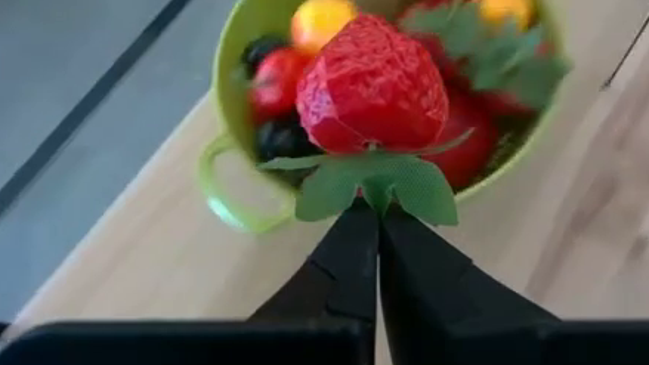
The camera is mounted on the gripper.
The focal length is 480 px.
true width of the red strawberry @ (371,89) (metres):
0.03
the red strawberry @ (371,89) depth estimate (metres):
0.09
